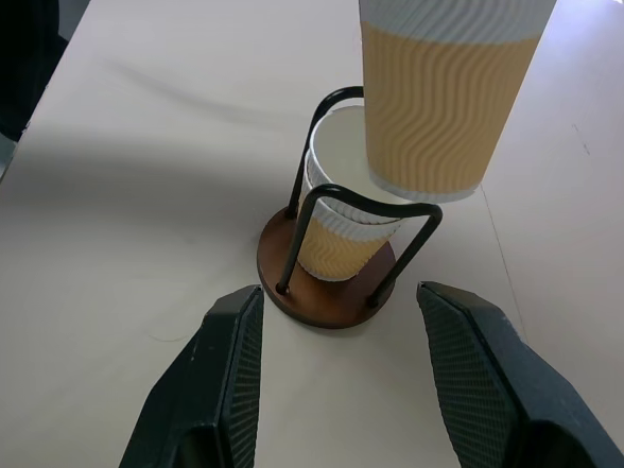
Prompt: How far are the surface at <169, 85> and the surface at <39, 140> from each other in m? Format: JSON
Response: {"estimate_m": 0.12}

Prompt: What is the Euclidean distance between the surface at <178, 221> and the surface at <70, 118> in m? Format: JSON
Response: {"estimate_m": 0.14}

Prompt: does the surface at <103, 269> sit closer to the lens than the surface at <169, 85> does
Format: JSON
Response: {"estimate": true}

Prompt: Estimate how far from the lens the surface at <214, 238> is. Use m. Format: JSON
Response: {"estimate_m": 0.31}

